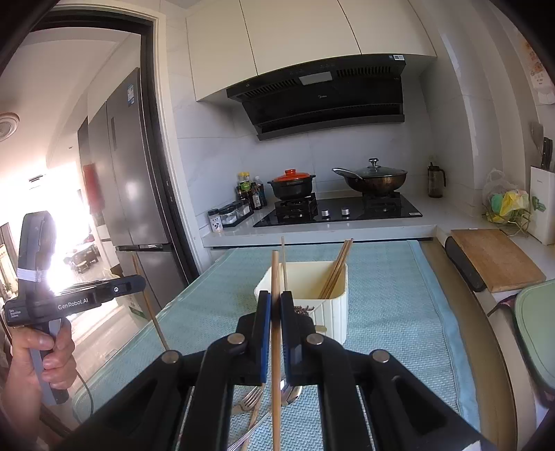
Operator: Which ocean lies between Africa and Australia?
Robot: The Indian Ocean lies between Africa and Australia.
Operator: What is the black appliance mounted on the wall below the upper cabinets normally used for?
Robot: It is a range hood, used to draw away smoke, steam and smells from cooking.
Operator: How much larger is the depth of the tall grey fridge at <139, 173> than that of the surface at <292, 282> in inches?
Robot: 18.7 inches.
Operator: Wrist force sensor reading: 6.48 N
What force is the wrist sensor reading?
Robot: 6.48 N
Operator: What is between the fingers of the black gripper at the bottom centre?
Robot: A long, thin wooden stick
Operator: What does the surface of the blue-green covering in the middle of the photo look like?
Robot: It has a fine woven-looking texture in a mostly plain colour.
